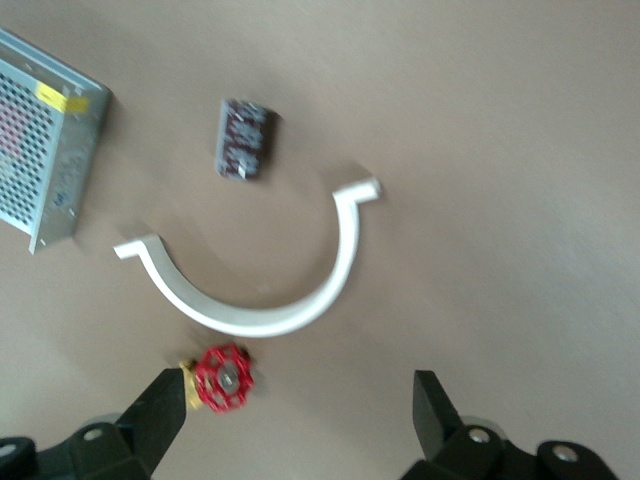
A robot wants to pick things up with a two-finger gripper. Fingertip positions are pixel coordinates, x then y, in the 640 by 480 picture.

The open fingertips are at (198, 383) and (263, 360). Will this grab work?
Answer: Yes

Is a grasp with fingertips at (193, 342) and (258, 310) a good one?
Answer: No

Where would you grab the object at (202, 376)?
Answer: [[189, 363], [270, 373]]

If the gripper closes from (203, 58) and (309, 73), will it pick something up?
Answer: No

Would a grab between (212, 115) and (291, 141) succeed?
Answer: Yes

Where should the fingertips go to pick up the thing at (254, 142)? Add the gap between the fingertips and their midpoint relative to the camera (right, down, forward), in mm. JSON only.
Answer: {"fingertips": [[216, 131], [282, 145]], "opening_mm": 46, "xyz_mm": [-49, -70, 258]}

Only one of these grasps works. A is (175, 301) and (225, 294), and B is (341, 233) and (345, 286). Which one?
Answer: A

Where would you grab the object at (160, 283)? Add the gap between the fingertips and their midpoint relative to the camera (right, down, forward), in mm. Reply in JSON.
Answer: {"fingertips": [[271, 299], [283, 334]], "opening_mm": 31, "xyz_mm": [-36, 57, 304]}

